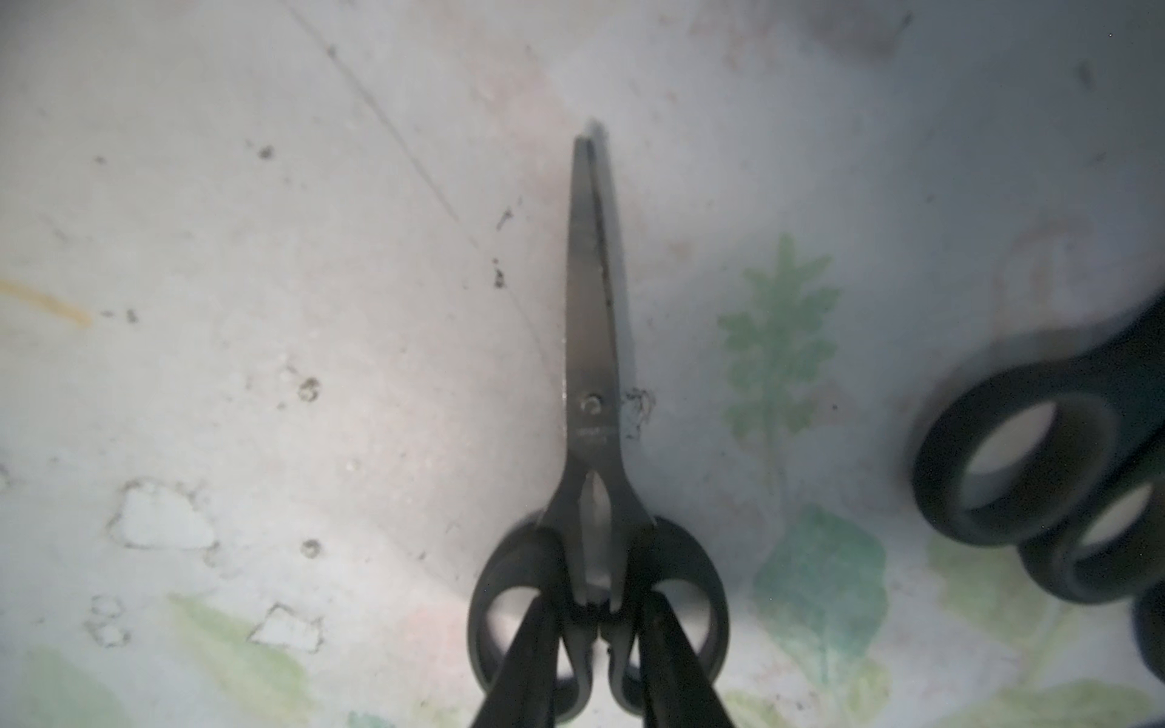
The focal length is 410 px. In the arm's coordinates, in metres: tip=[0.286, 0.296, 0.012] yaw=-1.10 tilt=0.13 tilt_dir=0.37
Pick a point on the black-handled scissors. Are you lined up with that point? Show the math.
Black-handled scissors: pixel (657, 552)
Spot straight below the gripper: (587, 606)
Error right in the picture ≈ 0.014 m
Error up in the picture ≈ 0.020 m
Picture right, in the arm's axes = (cos(yaw), sin(yaw)) = (cos(-1.10), sin(-1.10)) = (0.454, -0.891)
Picture up, in the arm's axes = (-sin(yaw), cos(yaw)) = (0.891, 0.454)
Move = error right · picture right + error up · picture up = 0.014 · (0.454, -0.891) + 0.020 · (0.891, 0.454) = (0.024, -0.003) m
Goal = tip + move = (0.286, 0.296) + (0.024, -0.003) = (0.310, 0.293) m
Length of the move = √(0.024² + (-0.003)²) = 0.024 m
Lined up (within 0.02 m)? 0.024 ≥ 0.02, so no
